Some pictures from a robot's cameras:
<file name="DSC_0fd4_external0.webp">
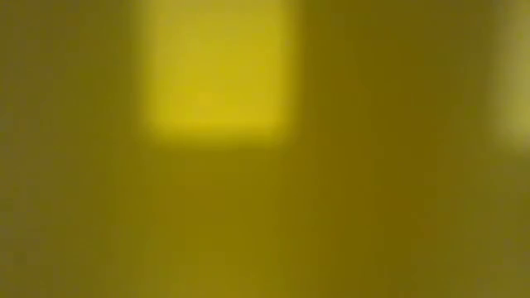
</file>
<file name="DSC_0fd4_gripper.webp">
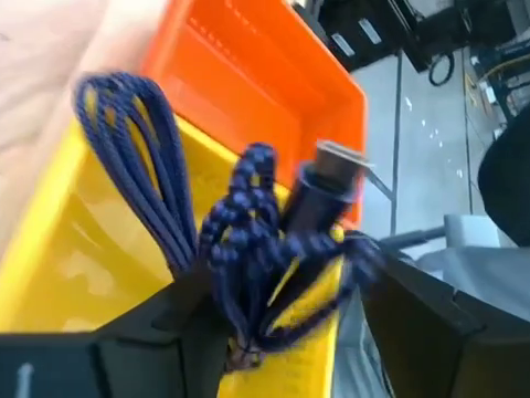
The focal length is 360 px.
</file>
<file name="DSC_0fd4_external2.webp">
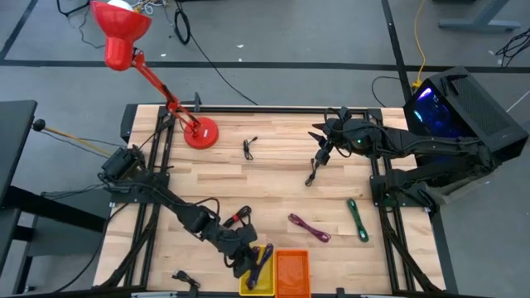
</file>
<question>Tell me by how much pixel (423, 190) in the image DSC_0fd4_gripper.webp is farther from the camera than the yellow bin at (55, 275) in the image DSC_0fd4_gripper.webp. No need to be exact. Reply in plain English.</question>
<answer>2399 millimetres farther.</answer>
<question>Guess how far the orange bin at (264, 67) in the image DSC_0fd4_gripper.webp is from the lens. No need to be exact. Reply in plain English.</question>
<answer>252 millimetres or so.</answer>
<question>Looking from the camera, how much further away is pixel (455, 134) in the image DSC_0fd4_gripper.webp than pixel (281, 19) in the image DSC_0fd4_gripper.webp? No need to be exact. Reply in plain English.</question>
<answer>My estimate is 3225 millimetres.</answer>
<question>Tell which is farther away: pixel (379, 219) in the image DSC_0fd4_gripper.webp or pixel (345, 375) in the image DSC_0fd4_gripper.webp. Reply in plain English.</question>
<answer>Pixel (379, 219) in the image DSC_0fd4_gripper.webp is more distant.</answer>
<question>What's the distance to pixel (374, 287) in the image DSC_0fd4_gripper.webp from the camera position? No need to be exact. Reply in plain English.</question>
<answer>About 91 millimetres from the camera.</answer>
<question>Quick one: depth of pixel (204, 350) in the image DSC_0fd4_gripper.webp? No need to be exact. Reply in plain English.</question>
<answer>Close to 71 millimetres.</answer>
